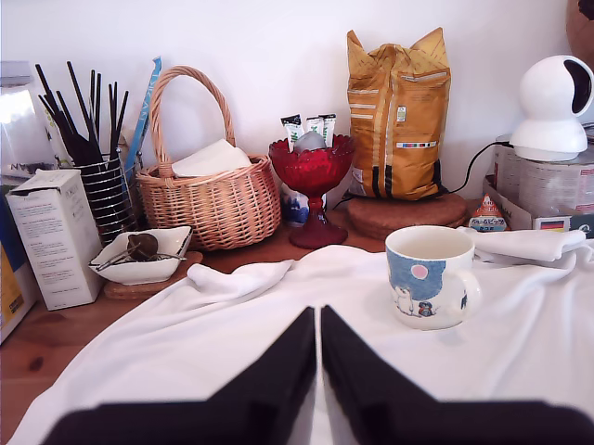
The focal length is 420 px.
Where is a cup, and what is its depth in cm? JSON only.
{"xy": [433, 286], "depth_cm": 37.5}
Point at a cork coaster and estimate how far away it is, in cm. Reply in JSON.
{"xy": [376, 218], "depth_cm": 62.3}
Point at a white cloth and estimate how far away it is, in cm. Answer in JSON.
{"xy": [524, 348], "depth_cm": 35.3}
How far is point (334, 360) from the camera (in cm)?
9.6
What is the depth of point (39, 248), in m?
0.46
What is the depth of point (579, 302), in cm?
39.8
